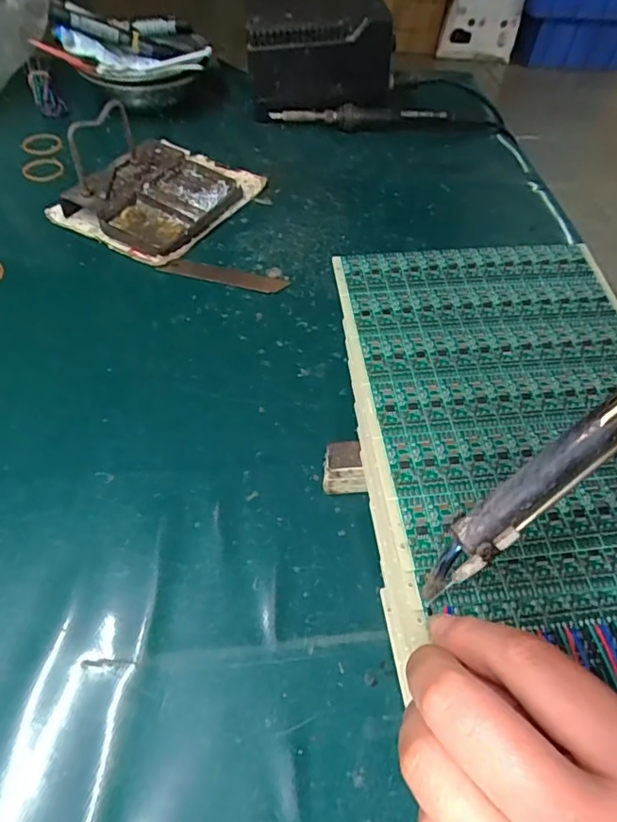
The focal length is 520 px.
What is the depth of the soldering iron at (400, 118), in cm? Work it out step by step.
Edges: (268, 118), (495, 121)
Actual size across the line of sight ≈ 23.2 cm
Size in the image = √((495 − 268)² + (121 − 118)²) = 227 px
Depth = focal length × actual size ÷ size in the image = 520 × 23.2 ÷ 227 = 53.1 cm
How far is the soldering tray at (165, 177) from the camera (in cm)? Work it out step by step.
Edges: (68, 127), (235, 213)
Actual size across the line of sight ≈ 15.4 cm
Size in the image = √((235 − 68)² + (213 − 127)²) = 188 px
Depth = focal length × actual size ÷ size in the image = 520 × 15.4 ÷ 188 = 42.6 cm
